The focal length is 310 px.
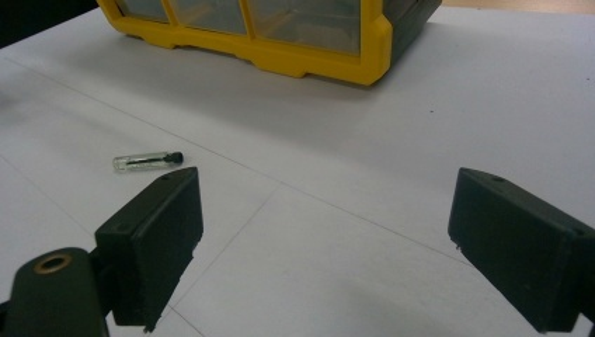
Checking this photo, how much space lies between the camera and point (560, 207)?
16.1cm

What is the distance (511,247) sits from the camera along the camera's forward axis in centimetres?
7.5

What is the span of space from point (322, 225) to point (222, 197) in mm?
69

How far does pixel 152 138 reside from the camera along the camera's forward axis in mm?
254

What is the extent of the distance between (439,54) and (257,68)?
172 millimetres

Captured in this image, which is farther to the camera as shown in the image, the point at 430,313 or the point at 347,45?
the point at 347,45

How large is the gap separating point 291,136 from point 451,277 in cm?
13.8

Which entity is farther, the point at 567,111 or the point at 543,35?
the point at 543,35

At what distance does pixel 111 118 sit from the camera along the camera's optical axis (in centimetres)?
28.5

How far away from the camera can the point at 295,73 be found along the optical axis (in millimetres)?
276

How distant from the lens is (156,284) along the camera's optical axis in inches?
2.73

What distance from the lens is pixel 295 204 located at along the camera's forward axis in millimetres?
187

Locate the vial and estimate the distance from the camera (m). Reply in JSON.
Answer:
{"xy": [148, 160], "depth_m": 0.224}

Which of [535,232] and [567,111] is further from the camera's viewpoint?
[567,111]

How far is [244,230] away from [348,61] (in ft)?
0.499

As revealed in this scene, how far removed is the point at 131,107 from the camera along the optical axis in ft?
0.965

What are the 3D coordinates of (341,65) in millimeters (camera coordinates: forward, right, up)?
(240, 35, 81)

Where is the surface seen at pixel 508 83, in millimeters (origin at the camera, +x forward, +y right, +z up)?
(234, 164, 65)
